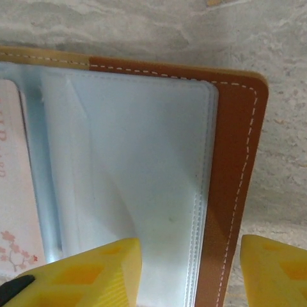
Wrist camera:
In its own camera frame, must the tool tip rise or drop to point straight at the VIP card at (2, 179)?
up
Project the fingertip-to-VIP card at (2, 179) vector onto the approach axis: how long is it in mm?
15
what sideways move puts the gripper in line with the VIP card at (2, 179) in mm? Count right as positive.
-75
